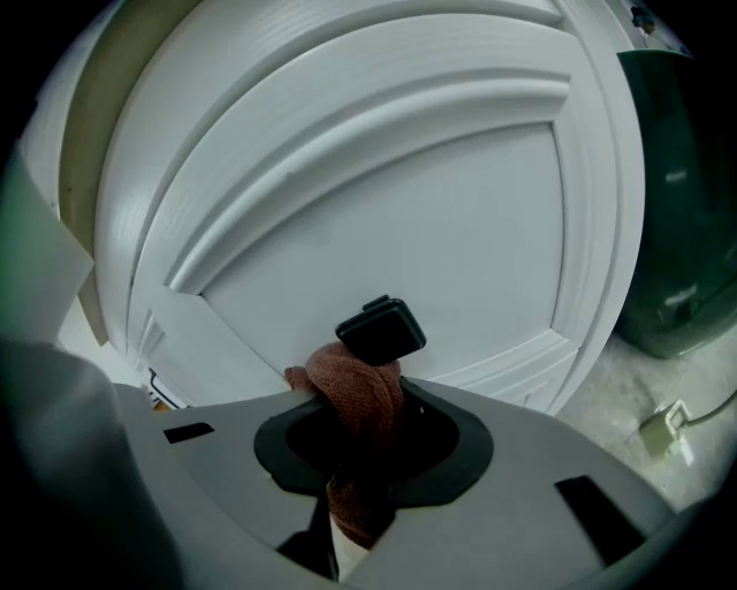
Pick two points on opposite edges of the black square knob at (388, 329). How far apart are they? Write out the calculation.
Actual span ≈ 3.0 cm
Endpoints: (350, 350), (412, 316)
Span in the image = √((412 − 350)² + (350 − 316)²) = 71 px
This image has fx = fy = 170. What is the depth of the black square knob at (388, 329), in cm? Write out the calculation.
Distance from the camera = focal length × actual span ÷ span in the image = 170 × 3.0 ÷ 71 = 7.2 cm
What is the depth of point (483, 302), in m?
0.079
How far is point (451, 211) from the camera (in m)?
0.058
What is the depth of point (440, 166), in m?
0.049
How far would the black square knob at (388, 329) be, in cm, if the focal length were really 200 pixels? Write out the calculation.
Distance from the camera = focal length × actual span ÷ span in the image = 200 × 3.0 ÷ 71 = 8.5 cm
